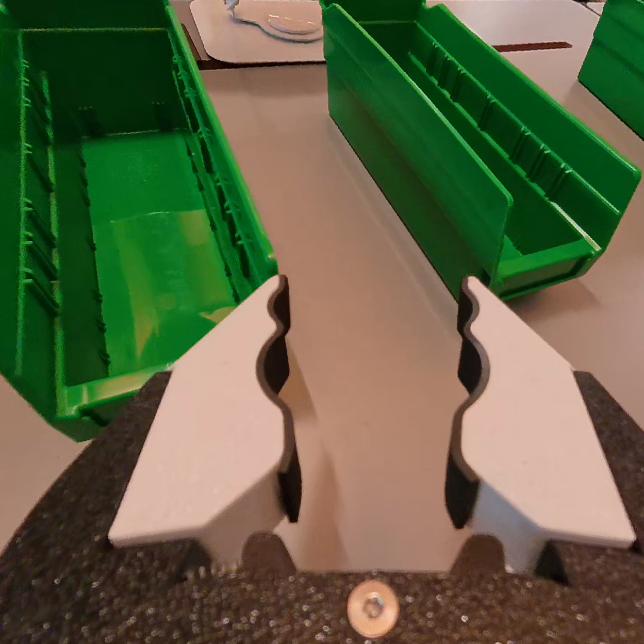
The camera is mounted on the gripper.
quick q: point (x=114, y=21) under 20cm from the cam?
no

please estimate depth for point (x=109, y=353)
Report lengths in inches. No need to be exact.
10in

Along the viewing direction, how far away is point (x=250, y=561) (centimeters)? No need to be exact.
6cm

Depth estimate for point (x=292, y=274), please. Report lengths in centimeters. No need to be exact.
30cm

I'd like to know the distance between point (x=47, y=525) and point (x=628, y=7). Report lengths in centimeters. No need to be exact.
65cm

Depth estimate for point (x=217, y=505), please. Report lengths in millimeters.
68mm

